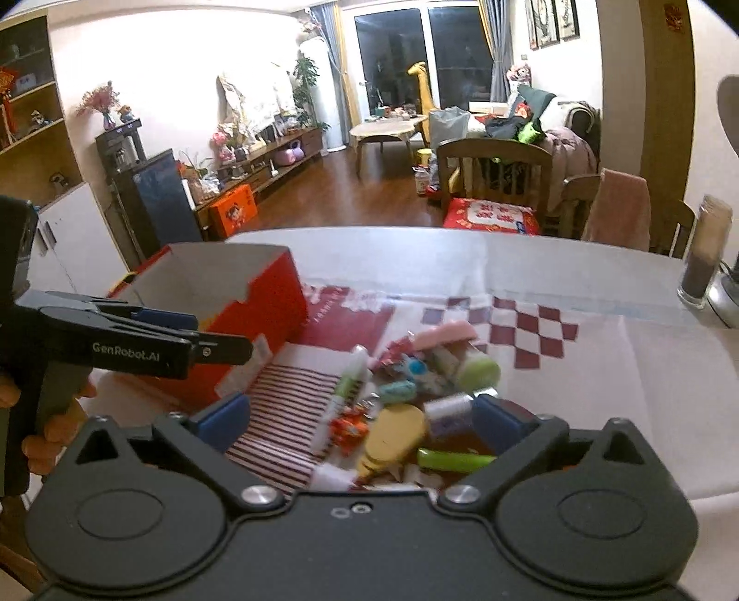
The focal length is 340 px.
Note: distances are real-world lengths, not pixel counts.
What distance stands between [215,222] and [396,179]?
5.691ft

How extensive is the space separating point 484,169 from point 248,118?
2660 mm

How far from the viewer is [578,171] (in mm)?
1449

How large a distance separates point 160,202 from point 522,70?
4.348 m

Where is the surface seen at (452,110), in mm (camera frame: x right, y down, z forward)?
(681, -1552, 2200)

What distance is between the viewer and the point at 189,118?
2427 millimetres

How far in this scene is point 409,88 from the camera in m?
4.036

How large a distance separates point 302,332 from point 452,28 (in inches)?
192.21

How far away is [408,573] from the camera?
0.039 metres

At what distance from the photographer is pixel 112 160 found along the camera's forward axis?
5.769 feet

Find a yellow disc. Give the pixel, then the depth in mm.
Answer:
(391, 437), 303 mm

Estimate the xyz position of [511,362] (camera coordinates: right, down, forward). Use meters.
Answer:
(0.166, 0.051, 0.356)

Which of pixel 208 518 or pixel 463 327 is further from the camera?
pixel 463 327

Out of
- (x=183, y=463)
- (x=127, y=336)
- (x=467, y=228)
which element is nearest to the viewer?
(x=183, y=463)

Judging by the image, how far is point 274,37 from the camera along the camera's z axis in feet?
10.433

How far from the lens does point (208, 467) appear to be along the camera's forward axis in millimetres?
63

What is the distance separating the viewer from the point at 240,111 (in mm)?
2899

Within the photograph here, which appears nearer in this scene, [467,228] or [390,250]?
[390,250]
